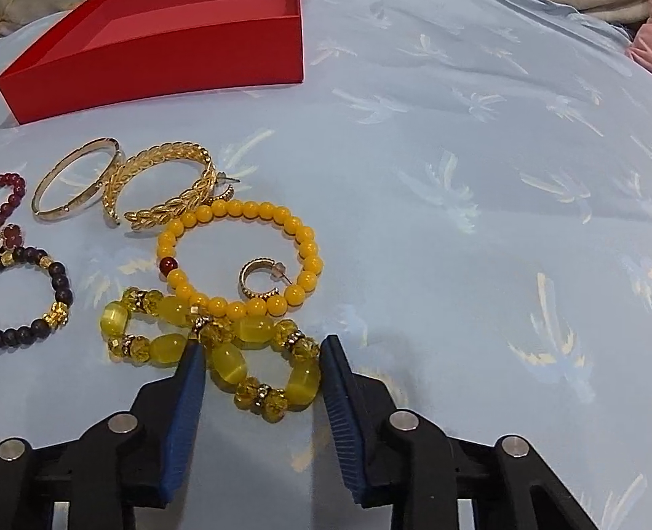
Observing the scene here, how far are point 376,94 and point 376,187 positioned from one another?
0.09m

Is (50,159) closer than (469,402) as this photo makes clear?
No

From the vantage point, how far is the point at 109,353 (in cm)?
12.3

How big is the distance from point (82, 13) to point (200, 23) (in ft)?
0.47

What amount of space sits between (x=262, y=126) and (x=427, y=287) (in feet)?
0.41

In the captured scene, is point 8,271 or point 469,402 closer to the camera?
point 469,402

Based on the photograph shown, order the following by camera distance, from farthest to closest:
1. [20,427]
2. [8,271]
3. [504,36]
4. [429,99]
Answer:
[504,36] > [429,99] > [8,271] > [20,427]

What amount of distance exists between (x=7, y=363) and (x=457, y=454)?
16.7 cm

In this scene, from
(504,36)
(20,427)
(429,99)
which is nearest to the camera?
(20,427)

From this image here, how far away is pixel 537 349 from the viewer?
13.0 centimetres

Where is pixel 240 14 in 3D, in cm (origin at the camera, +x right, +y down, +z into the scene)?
(-7.8, -25.7, 32.2)

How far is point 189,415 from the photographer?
0.291ft

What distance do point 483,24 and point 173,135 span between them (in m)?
0.36

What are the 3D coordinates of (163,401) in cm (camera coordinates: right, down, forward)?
(-3.8, 3.4, 8.2)

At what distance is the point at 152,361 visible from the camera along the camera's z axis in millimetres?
123

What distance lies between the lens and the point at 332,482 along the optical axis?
10.3 cm

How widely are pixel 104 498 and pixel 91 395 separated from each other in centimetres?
7.7

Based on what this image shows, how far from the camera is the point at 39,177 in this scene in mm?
178

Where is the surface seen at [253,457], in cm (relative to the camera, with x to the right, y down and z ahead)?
(-2.0, 6.0, 10.6)

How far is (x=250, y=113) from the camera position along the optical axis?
8.16 inches

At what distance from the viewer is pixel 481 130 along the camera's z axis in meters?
0.21

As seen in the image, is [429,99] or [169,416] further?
[429,99]

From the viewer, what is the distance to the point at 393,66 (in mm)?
254
